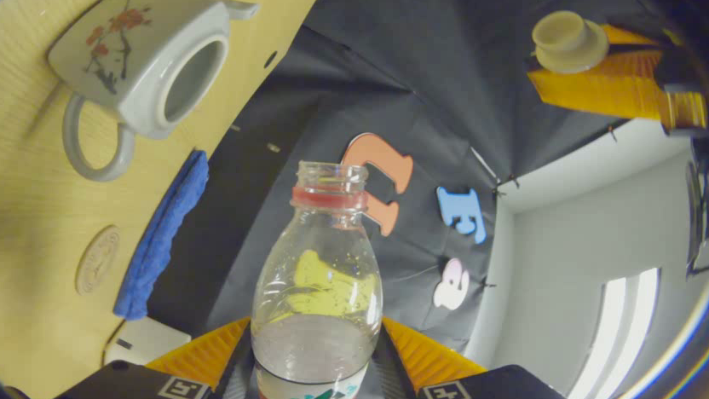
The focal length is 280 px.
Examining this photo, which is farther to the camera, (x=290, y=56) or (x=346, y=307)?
(x=290, y=56)

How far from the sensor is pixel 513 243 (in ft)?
7.287

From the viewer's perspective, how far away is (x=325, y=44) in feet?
2.958

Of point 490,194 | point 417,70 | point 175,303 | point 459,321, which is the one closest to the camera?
point 175,303

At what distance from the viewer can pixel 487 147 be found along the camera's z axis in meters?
1.265

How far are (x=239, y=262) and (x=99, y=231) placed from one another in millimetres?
463

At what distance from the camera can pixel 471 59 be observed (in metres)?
0.798

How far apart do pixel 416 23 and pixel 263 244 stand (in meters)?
0.927

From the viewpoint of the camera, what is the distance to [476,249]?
125.6 cm

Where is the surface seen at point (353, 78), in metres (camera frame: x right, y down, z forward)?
(0.007, -0.539, 0.978)

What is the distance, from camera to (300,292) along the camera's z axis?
0.329ft

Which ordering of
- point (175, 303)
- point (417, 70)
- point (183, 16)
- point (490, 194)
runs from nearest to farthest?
point (183, 16) < point (175, 303) < point (417, 70) < point (490, 194)

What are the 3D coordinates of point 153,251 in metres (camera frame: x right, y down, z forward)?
(-0.376, 0.113, 0.407)

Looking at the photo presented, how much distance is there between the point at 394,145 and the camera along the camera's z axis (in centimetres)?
102.7

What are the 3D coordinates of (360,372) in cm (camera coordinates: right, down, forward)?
(0.5, 9.0, 10.3)

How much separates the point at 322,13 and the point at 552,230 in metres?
2.525

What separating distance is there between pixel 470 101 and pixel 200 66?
1.156 meters

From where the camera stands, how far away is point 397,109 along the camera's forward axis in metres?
1.049

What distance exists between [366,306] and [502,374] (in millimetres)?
67

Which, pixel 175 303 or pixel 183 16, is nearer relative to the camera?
pixel 183 16

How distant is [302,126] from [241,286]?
56.8cm

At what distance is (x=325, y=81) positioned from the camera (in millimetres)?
912

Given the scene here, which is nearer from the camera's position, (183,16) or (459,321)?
(183,16)
